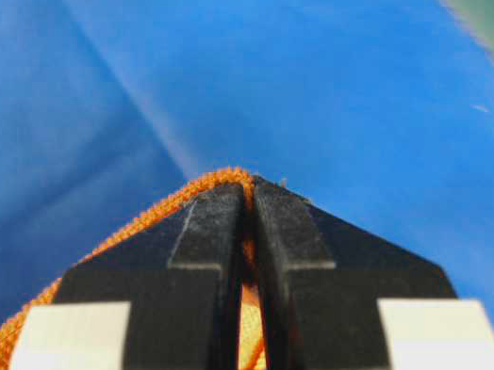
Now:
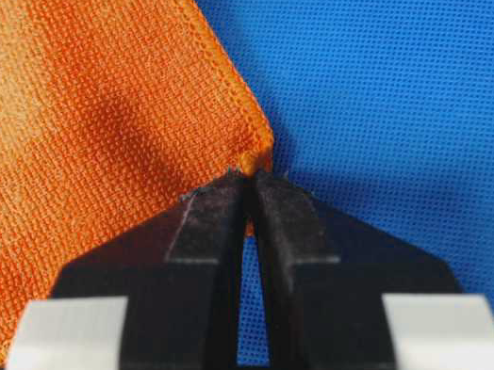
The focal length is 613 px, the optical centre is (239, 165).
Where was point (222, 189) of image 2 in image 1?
moved
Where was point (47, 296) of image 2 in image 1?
on the gripper
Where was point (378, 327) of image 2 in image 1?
on the gripper
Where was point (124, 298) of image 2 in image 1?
on the gripper
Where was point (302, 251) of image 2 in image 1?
on the gripper
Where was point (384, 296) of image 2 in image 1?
on the gripper
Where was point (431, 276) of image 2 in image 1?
on the gripper
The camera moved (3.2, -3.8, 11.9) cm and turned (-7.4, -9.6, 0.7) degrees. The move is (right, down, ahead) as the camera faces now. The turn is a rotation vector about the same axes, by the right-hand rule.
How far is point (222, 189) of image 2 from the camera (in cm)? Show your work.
Same point in image 1: it moved, so can't triangulate
Depth by eye ≈ 13.9 cm
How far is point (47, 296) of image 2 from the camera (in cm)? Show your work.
Same point in image 1: it moves with the camera, so can't triangulate
Depth by eye ≈ 8.6 cm
